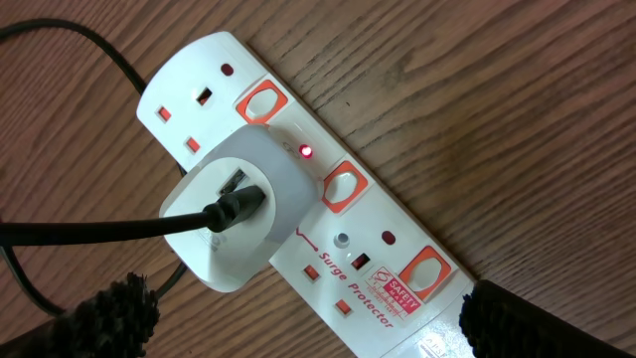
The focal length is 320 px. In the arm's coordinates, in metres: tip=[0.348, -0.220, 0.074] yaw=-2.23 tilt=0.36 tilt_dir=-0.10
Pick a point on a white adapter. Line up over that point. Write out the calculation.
White adapter: at (226, 255)
Where the gripper would land: (338, 239)
Error right in the image ~ -0.040 m
Error up in the image ~ 0.001 m
Image right, in the arm's axes = (cos(yaw), sin(yaw)) = (cos(-2.23), sin(-2.23)) = (-0.612, -0.790)
Image up, in the arm's axes = (-sin(yaw), cos(yaw)) = (0.790, -0.612)
Move = error right * image right + error up * image up = -0.040 * (-0.612, -0.790) + 0.001 * (0.790, -0.612) = (0.025, 0.031) m
Target = tip + move = (0.348, -0.220) + (0.025, 0.031) = (0.373, -0.189) m
Length of the move = sqrt(0.025**2 + 0.031**2) = 0.040 m
Lined up to begin with (within 0.02 m)? 0.040 >= 0.02, so no
